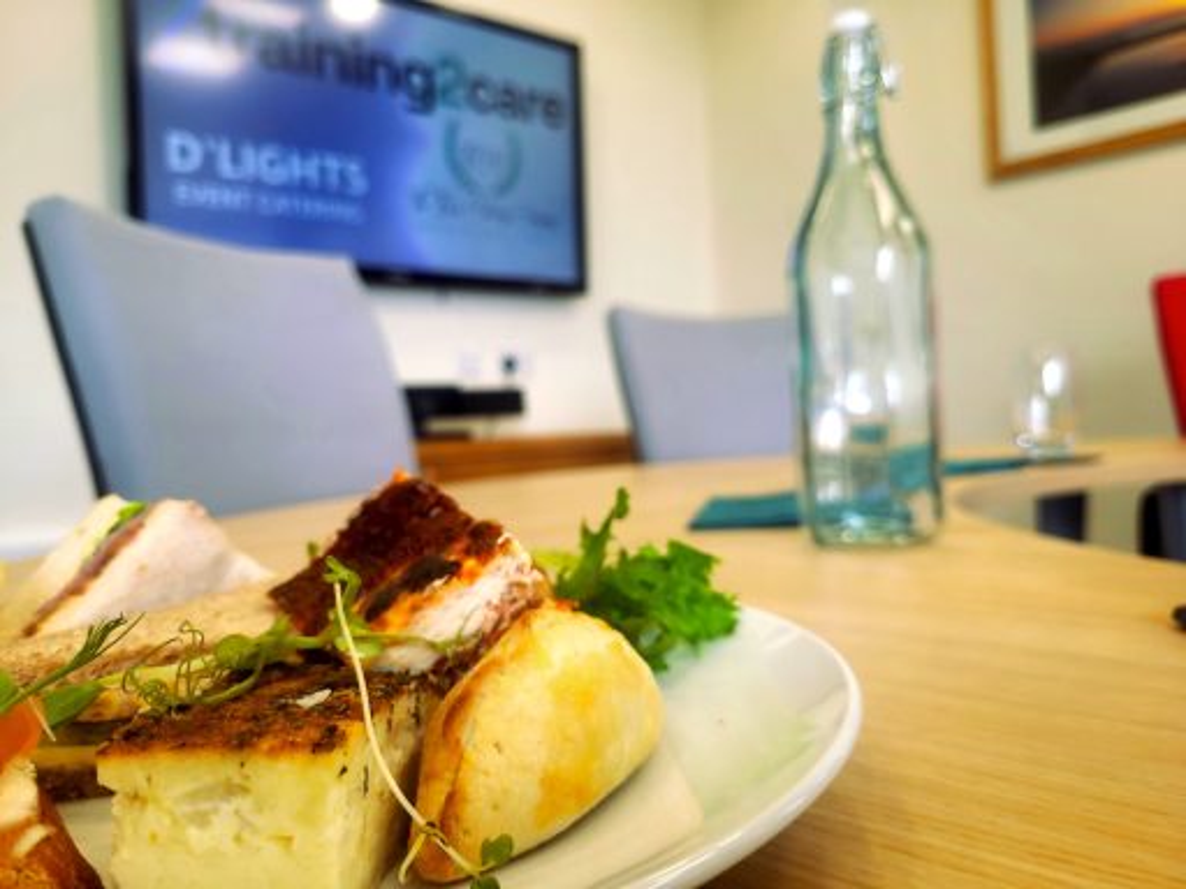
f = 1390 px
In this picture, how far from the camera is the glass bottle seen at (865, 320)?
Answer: Approx. 79.0cm.
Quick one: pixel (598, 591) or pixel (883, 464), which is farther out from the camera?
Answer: Pixel (883, 464).
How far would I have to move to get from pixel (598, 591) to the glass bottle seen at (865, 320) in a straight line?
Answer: Approx. 30.0cm.
